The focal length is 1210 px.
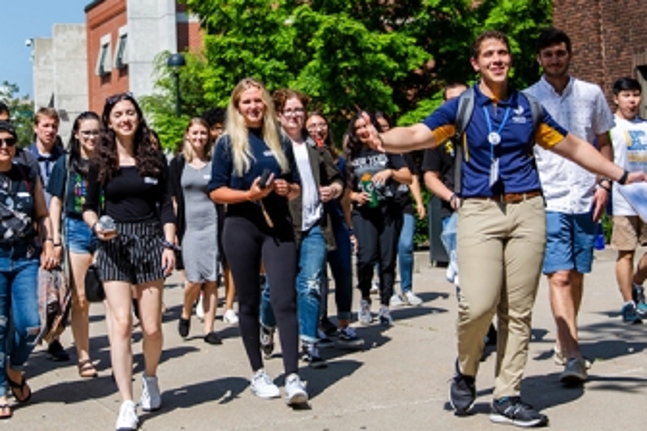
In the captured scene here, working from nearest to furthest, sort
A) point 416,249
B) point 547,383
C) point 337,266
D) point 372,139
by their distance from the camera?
point 372,139 < point 547,383 < point 337,266 < point 416,249

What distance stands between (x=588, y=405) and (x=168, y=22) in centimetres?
4269

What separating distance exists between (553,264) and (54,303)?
313cm

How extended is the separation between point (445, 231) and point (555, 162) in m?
3.17

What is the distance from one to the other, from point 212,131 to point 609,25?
12.1m

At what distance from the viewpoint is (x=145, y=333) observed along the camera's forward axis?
7340mm

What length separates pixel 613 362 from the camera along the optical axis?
808 centimetres

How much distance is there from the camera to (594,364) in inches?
318

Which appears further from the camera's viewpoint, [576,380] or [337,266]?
[337,266]

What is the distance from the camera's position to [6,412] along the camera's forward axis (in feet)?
24.4

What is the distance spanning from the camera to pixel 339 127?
3001cm

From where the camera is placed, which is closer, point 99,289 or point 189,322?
point 99,289

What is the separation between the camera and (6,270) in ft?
24.3

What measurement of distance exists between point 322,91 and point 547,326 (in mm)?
18770

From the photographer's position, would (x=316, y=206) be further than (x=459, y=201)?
Yes

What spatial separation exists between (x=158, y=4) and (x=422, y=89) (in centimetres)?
1972

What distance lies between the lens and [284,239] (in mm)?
7525

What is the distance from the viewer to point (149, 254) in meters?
7.19

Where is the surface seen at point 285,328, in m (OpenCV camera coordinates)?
(-0.23, 0.68, 7.32)

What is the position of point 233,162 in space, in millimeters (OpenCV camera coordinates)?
(-553, -327, 7451)

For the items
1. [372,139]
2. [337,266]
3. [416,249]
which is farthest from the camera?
[416,249]

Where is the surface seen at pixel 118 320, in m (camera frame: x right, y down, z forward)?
(-1.21, 0.62, 7.12)

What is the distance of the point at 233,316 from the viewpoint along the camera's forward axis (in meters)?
11.9
